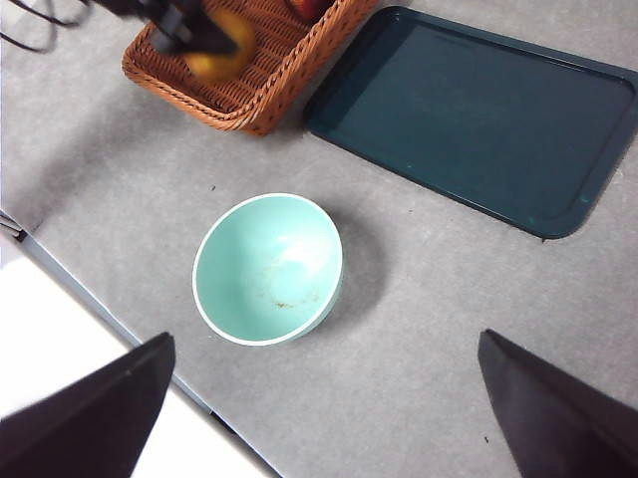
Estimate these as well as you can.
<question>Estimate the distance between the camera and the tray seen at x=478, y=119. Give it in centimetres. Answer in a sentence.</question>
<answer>The depth is 39.2cm.</answer>
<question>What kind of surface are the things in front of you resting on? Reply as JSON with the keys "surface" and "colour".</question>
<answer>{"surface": "flat tabletop", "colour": "grey"}</answer>
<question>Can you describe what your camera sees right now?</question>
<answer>I'm looking down at a grey, speckled surface with a mint-green bowl near the middle and a dark, flat rectangular tray at the upper right. At the upper left is a brown woven basket with a yellow-orange rounded object and part of a red one in it, and a blurry dark gripper-like shape reaches over it. Two dark, blurred shapes sit at the bottom corners, and a white area lies beyond the edge of the surface at the lower left.</answer>
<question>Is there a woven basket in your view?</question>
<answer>Yes, there is.</answer>
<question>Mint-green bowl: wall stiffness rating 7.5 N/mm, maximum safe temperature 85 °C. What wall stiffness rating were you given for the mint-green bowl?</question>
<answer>7.5 N/mm</answer>
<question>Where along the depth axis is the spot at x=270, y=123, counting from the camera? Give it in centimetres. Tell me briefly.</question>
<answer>About 44.0cm.</answer>
